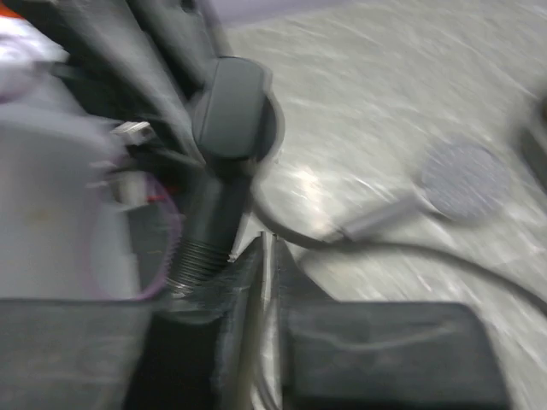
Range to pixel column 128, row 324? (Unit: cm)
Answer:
3.2 cm
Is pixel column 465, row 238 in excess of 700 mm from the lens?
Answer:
No
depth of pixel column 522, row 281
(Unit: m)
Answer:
0.443 m
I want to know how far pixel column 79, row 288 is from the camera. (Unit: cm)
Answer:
45.7 cm
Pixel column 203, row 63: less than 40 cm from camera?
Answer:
Yes
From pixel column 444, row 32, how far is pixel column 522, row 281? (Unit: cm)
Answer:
44.0 cm
